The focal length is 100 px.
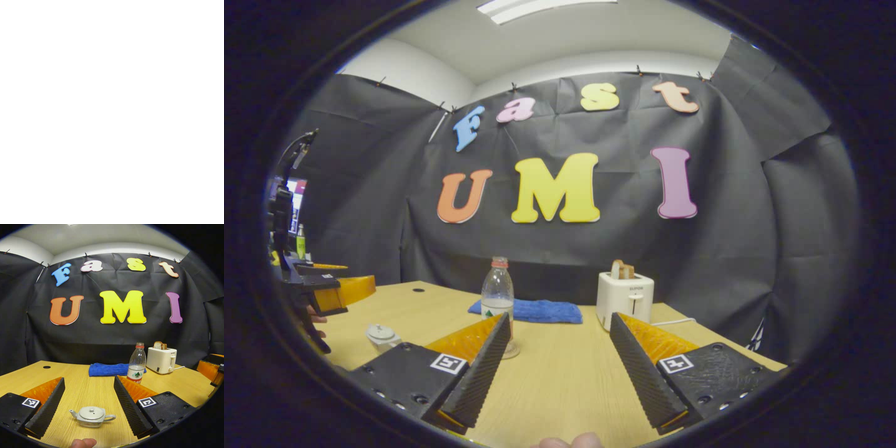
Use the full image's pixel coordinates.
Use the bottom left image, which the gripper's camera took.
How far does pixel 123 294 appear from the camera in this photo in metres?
0.72

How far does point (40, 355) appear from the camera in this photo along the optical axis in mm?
673

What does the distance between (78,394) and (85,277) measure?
0.99 meters

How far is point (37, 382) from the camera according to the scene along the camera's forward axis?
0.969 feet

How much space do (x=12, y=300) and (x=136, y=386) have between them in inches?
39.14

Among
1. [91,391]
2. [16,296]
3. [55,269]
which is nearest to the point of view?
[91,391]

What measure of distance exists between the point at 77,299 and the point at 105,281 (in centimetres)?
30.0

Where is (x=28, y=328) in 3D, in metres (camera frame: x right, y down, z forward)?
(-0.719, -0.088, 0.641)

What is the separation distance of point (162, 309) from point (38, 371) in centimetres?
98.0

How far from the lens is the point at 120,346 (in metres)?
0.68

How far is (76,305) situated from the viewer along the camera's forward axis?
2.387 feet

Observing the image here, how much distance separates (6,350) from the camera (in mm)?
426

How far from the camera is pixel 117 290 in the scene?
28.53 inches

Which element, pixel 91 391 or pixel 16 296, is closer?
pixel 91 391

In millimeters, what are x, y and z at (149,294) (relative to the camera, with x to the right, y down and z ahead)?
(320, -376, 716)

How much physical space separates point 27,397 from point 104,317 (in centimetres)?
68.9

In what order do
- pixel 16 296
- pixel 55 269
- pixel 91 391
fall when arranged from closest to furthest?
pixel 91 391
pixel 16 296
pixel 55 269

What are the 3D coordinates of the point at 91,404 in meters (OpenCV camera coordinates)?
(-0.050, 0.243, 0.238)

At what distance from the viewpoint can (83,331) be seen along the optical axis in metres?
0.69

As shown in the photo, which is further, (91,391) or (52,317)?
(52,317)

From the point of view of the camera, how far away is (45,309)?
0.70 metres

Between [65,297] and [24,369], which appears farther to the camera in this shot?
[65,297]

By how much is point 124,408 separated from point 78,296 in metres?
0.86
